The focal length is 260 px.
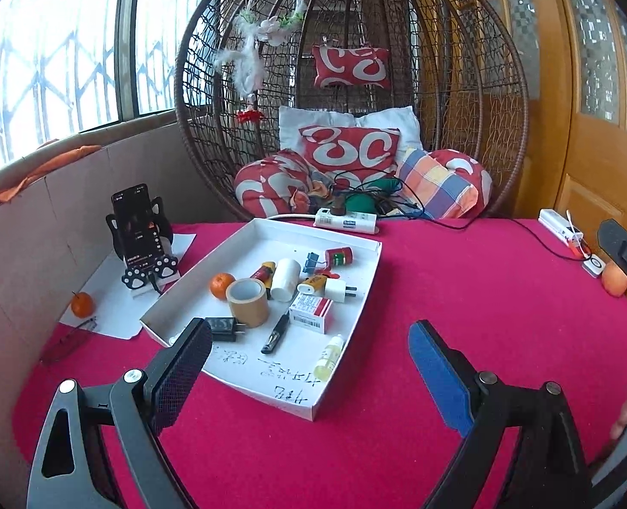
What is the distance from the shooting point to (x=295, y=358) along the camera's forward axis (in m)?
0.30

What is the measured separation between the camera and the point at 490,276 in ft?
1.33

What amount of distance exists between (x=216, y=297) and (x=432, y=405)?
1.075ft

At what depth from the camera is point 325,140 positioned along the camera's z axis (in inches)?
35.56

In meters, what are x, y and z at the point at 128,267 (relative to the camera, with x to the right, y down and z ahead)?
(-0.313, 0.023, 0.368)

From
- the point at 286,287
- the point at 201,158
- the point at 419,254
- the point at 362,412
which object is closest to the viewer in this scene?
the point at 362,412

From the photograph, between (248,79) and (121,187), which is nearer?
(121,187)

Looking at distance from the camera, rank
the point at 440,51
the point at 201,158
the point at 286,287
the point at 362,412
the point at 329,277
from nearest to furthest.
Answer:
the point at 362,412, the point at 286,287, the point at 329,277, the point at 201,158, the point at 440,51

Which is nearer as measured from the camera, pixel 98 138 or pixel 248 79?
pixel 98 138

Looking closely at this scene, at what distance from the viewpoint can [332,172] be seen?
901mm

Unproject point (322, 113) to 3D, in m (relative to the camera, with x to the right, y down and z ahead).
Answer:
(0.038, -0.588, 0.991)

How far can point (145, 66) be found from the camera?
0.73 meters

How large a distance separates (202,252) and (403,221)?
44.5cm

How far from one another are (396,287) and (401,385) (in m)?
0.17

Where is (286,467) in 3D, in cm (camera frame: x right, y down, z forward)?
(-2.4, 20.1, 18.8)

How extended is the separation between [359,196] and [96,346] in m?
0.68

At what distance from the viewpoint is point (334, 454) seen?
20.0cm

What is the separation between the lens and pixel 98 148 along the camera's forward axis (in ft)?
1.33

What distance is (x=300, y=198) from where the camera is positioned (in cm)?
63.1

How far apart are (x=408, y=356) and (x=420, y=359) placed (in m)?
0.22

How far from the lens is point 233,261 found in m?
0.46

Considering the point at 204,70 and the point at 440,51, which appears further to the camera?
the point at 440,51

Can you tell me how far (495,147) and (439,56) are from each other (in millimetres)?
493
